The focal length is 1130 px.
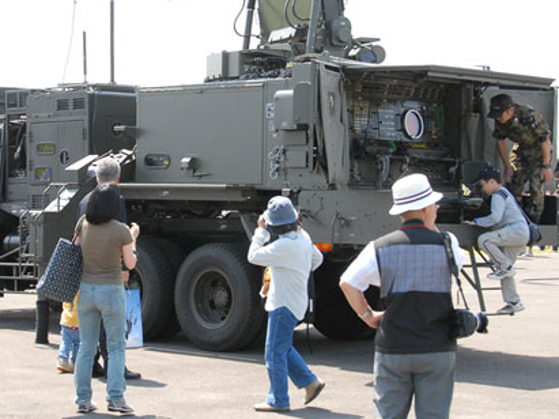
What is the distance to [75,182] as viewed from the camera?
43.3 feet

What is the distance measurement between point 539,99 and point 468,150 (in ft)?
3.22

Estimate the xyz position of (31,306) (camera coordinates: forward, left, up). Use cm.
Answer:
(1787, 393, -155)

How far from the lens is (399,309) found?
590 centimetres

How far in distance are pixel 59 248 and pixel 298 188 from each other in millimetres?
3373

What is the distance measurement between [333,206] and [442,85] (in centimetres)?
222

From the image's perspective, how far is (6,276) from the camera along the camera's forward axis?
14193mm

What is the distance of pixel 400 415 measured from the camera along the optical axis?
235 inches

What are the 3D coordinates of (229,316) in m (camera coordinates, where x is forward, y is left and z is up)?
(11.83, 0.52, -1.11)

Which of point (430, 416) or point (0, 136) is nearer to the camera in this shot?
point (430, 416)

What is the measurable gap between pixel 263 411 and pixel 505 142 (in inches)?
192

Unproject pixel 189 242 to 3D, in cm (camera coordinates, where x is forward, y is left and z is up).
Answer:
(1335, 106, -39)

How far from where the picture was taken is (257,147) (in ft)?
38.7

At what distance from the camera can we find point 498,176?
1180cm

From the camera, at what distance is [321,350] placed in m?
12.6

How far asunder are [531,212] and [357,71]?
2528 mm

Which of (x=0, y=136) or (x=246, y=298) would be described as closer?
(x=246, y=298)

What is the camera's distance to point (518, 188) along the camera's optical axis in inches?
481

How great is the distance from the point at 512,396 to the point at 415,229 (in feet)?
13.1

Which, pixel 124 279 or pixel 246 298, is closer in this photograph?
pixel 124 279

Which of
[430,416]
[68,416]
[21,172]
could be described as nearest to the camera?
[430,416]

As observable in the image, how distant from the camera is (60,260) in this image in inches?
341

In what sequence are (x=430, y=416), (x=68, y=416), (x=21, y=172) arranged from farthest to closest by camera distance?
(x=21, y=172) > (x=68, y=416) > (x=430, y=416)
